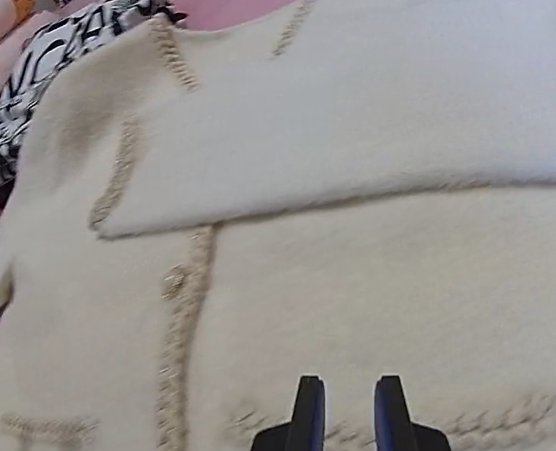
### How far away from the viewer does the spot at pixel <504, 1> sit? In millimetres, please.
Around 277 millimetres.

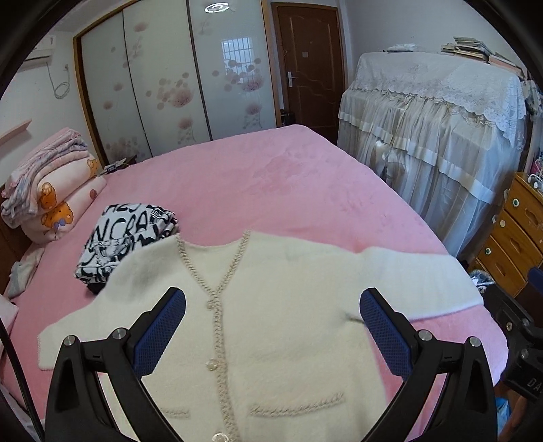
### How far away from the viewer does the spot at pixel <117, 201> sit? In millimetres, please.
Around 885 millimetres.

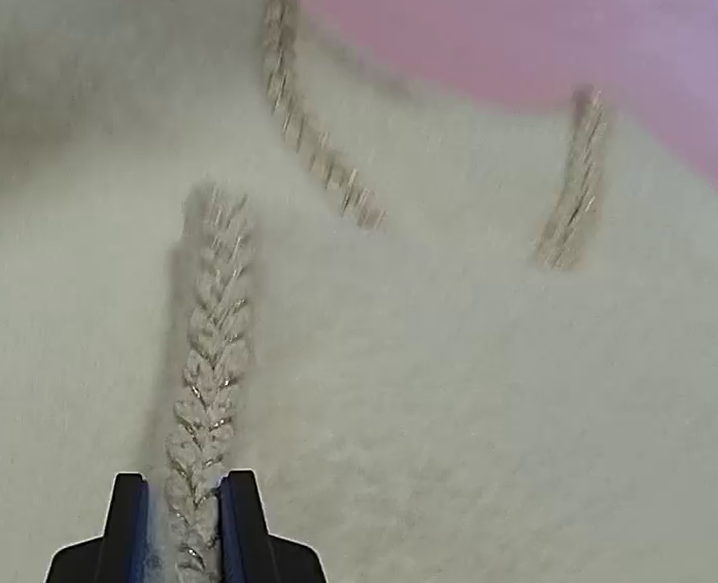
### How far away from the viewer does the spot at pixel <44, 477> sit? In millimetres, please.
Around 125 millimetres.

